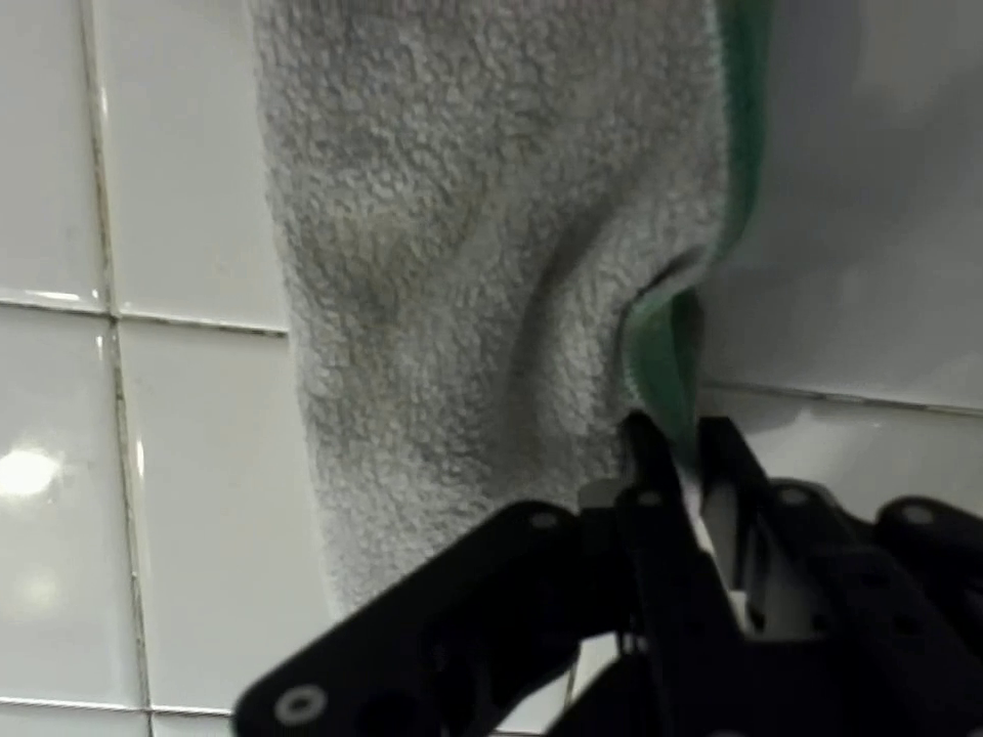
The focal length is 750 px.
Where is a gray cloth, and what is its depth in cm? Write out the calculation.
Location: (495, 134)
Edges: (291, 308), (705, 268)
Span in the image = sqrt((705 - 291)^2 + (308 - 268)^2) = 416 px
Real span ≈ 8.6 cm
Depth = focal length * real span / span in the image = 750 * 8.6 / 416 = 15.5 cm
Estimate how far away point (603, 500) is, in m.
0.14
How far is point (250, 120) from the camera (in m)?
0.14
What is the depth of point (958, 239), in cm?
16.1
